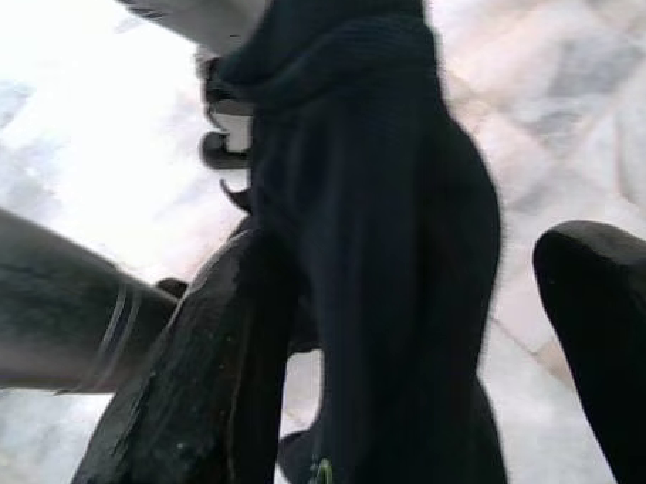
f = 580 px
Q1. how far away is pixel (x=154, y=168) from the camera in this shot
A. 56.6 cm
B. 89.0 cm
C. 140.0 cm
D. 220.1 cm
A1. B

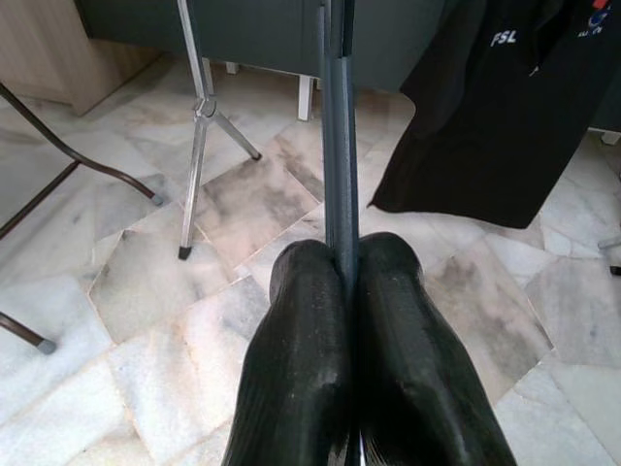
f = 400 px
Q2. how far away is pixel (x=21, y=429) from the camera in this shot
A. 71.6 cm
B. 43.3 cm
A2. A

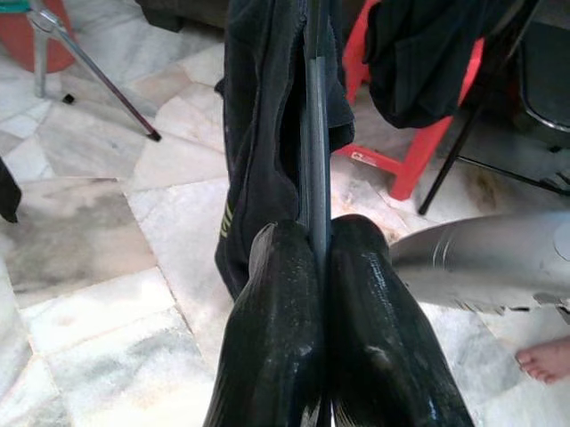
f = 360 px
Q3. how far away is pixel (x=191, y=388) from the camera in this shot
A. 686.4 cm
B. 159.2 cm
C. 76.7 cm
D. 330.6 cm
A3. C

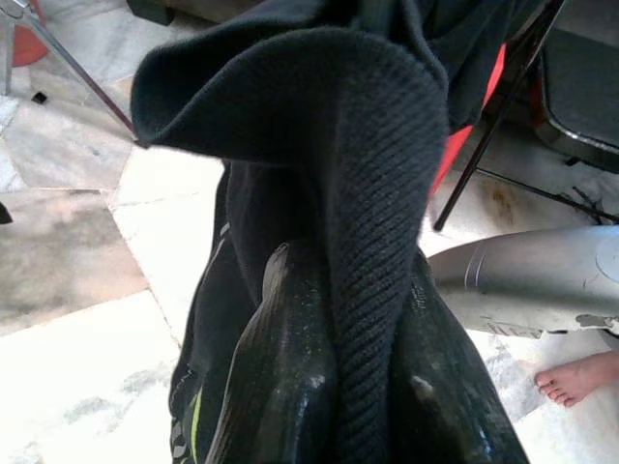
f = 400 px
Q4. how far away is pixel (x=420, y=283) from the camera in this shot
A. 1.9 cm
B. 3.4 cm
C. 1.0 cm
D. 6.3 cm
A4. D

